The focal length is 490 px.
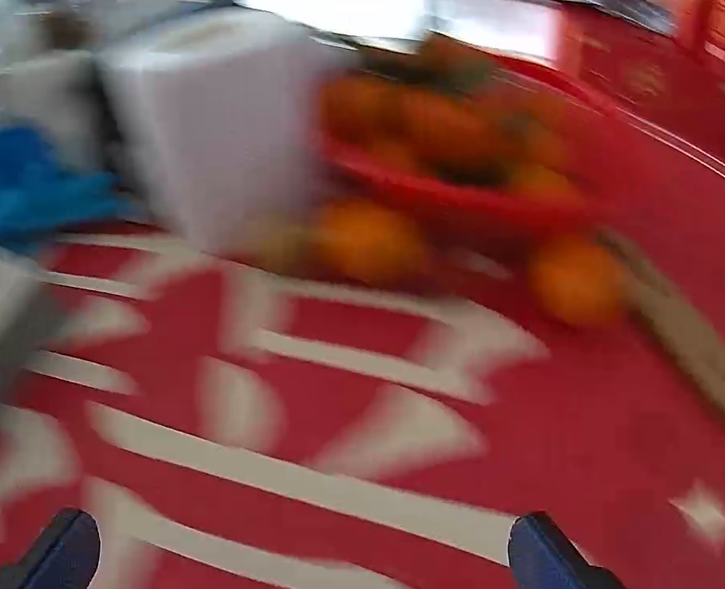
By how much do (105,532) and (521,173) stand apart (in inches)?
7.59

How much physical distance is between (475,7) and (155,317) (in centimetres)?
124.6

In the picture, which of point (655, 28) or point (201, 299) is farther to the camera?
point (655, 28)

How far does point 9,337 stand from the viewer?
0.151 m

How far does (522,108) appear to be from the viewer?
0.208 m

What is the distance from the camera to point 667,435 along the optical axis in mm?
138

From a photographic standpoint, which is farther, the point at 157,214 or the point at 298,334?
the point at 157,214

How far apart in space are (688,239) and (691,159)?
9.6 centimetres

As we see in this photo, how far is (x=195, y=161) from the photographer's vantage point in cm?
16.5

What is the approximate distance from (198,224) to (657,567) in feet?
0.653

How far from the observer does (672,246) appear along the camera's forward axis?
0.201m

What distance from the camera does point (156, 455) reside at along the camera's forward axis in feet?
0.449

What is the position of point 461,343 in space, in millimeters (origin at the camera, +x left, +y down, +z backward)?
(-33, 16, -164)

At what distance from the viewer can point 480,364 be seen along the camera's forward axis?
158 millimetres

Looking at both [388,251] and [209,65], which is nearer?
[209,65]

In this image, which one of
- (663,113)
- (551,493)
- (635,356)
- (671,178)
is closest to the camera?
(551,493)

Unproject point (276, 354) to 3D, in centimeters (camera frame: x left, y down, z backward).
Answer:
(2.8, 2.0, -16.2)

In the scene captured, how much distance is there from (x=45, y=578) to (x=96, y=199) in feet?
0.627

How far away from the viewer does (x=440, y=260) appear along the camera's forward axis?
0.614ft

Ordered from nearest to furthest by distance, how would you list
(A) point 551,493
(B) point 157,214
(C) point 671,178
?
(A) point 551,493, (B) point 157,214, (C) point 671,178

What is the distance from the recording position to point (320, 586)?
4.37 inches

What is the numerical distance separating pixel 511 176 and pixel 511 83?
73mm

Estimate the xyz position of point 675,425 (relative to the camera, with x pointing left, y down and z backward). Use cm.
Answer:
(-10.9, 3.9, -14.0)
